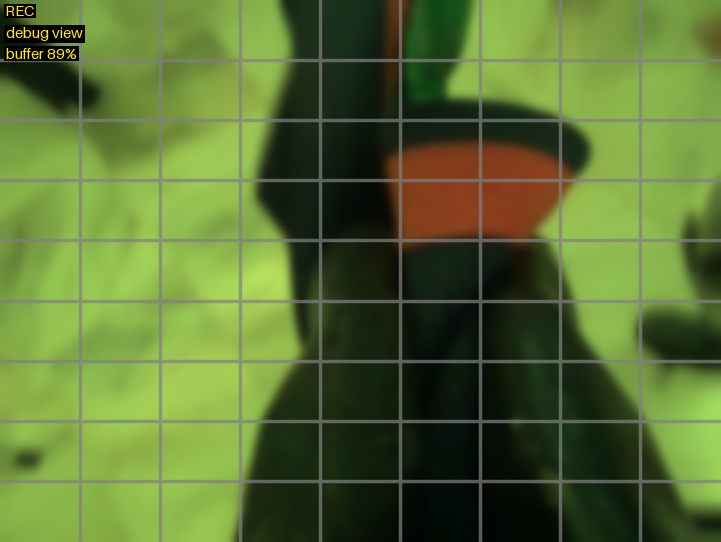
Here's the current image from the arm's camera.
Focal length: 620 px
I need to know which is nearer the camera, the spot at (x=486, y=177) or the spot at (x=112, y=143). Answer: the spot at (x=486, y=177)
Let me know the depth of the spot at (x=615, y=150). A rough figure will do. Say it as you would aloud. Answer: ninety centimetres
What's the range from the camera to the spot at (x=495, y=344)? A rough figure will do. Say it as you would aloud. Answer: six centimetres
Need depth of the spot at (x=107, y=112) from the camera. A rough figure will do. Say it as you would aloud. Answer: one hundred seventeen centimetres
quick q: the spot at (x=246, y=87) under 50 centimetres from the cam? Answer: nope
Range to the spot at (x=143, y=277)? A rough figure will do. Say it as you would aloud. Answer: one hundred two centimetres
